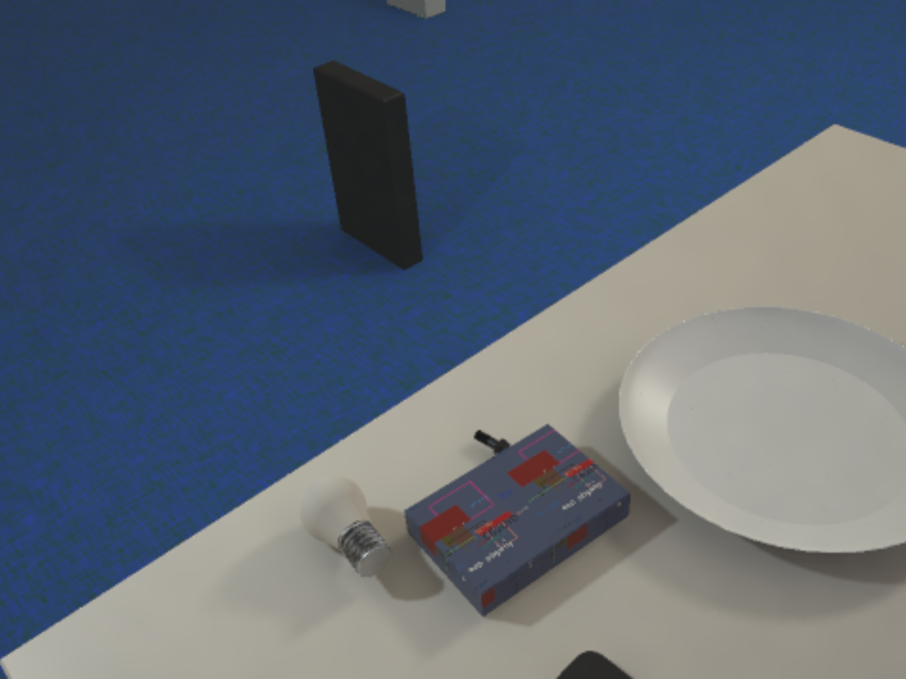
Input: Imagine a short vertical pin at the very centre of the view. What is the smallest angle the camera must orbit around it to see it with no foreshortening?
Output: 40 deg
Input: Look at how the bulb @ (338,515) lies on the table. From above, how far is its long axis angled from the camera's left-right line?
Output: 55 deg
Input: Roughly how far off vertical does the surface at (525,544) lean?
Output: 90 deg
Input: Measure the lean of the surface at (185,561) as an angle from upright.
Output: 90 deg
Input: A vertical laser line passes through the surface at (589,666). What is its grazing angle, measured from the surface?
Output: 90 deg
